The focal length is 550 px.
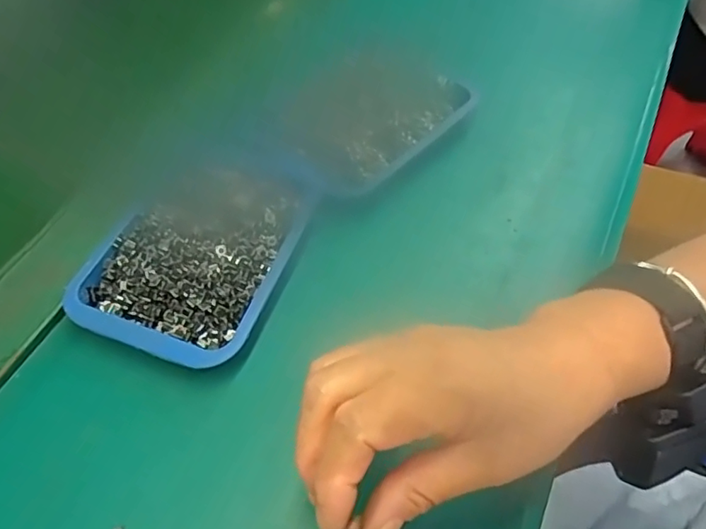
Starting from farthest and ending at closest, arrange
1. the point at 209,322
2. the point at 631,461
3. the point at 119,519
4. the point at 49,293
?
the point at 49,293, the point at 209,322, the point at 119,519, the point at 631,461

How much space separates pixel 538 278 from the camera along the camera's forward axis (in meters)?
0.358

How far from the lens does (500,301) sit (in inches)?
14.12

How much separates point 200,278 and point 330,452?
17.5 centimetres

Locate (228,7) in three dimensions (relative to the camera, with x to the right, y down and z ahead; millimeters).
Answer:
(-152, -312, 674)

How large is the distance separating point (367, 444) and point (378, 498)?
0.104ft

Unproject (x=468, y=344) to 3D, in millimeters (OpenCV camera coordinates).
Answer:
(45, 31, 216)

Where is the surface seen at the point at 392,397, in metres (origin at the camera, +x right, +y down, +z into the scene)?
(0.014, 0.046, 0.192)

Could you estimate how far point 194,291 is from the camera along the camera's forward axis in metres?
0.331

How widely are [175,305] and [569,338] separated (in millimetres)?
217

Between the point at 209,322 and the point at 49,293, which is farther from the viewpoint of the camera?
the point at 49,293

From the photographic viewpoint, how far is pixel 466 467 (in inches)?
8.05

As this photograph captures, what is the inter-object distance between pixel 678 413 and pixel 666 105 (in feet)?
3.282

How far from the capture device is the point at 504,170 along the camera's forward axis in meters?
0.415

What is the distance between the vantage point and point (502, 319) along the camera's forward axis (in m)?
0.354

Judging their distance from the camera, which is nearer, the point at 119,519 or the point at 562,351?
the point at 562,351

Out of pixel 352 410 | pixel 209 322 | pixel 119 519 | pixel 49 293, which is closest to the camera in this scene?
pixel 352 410

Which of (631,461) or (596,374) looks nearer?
(596,374)

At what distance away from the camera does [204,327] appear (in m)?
0.323

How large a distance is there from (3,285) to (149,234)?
0.104 metres

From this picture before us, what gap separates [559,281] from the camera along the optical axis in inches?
13.83

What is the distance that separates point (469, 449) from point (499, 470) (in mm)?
15

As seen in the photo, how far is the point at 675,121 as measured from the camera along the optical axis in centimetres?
103.8
